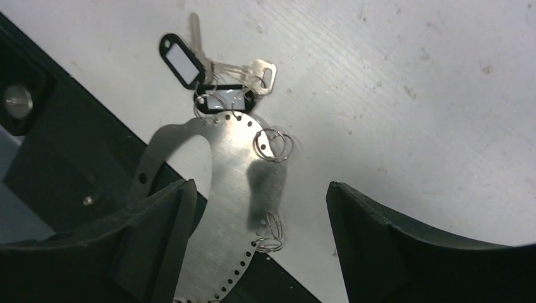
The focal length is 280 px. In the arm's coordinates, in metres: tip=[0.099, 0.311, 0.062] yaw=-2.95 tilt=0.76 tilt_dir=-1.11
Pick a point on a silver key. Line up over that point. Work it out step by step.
Silver key: at (255, 75)
Going straight down, the gripper lands at: (280, 165)
Gap right in the picture: about -0.019 m
Gap up in the picture: about 0.066 m
Picture right, in the arm's axes = (cos(yaw), sin(yaw)) = (cos(-2.95), sin(-2.95)) = (-0.982, -0.190)
Picture up, in the arm's axes = (-sin(yaw), cos(yaw)) = (0.190, -0.982)
Move = gap right * picture right + gap up * picture up = -0.019 * (-0.982, -0.190) + 0.066 * (0.190, -0.982) = (0.031, -0.061) m
New position = tip + move = (0.099, 0.311) + (0.031, -0.061) = (0.130, 0.250) m
Length of the move = sqrt(0.031^2 + (-0.061)^2) = 0.068 m
Lined up to begin with (within 0.02 m)? 0.068 >= 0.02, so no
